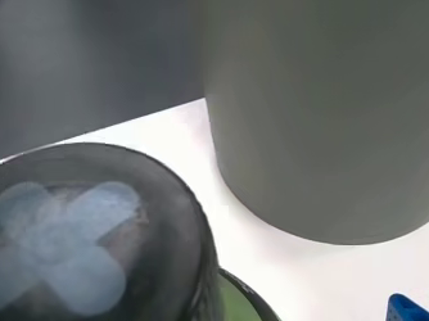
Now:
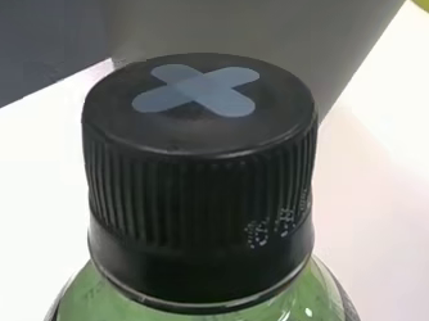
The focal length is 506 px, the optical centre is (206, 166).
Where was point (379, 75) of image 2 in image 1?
out of view
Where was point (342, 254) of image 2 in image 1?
out of view
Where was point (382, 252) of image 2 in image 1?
out of view
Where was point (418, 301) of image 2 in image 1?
out of view
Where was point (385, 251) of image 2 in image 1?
out of view
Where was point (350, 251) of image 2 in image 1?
out of view
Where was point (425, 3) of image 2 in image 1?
out of view
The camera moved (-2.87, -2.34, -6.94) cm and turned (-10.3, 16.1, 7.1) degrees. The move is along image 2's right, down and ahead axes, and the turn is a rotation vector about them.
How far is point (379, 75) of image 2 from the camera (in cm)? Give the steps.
In image 1: out of view, so can't triangulate
Estimated depth ≈ 44.0 cm
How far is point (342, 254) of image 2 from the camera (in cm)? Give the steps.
In image 1: out of view, so can't triangulate
Estimated depth ≈ 34.5 cm
